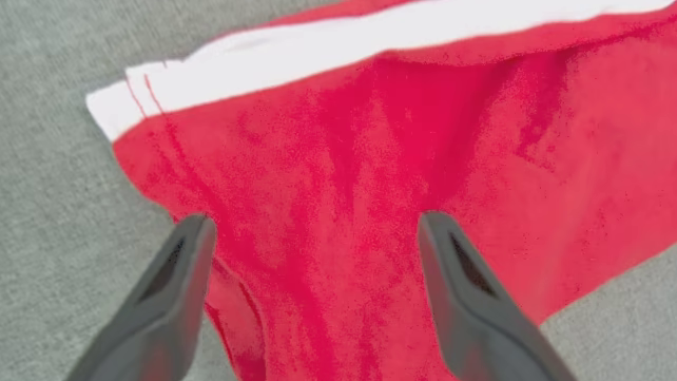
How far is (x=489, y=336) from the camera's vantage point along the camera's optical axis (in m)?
0.076

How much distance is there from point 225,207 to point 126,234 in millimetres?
33

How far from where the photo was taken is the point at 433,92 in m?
0.171

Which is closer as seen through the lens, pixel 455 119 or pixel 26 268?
pixel 26 268

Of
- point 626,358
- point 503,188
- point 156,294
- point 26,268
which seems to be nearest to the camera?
point 156,294

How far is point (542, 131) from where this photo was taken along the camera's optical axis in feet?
0.581

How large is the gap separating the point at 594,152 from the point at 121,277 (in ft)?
0.522

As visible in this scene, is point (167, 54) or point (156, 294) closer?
point (156, 294)

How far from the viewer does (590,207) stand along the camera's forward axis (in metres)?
0.189

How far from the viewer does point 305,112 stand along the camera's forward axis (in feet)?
0.503

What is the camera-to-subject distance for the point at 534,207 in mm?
176

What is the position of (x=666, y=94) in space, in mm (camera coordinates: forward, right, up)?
(193, 118, 35)

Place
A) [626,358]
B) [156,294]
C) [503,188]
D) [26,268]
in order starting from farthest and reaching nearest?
[626,358], [503,188], [26,268], [156,294]

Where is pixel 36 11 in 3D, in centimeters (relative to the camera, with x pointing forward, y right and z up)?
(14.5, -9.0, 5.3)

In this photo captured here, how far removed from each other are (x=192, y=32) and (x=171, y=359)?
4.45 inches

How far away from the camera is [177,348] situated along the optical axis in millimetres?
81

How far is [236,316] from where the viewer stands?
0.494 ft

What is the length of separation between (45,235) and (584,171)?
0.566ft

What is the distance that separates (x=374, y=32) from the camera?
0.152 m

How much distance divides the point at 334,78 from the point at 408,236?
0.055 meters

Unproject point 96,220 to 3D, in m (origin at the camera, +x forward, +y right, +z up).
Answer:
(0.152, -0.072, -0.009)

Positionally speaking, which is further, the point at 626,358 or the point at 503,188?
the point at 626,358

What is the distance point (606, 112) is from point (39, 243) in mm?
187
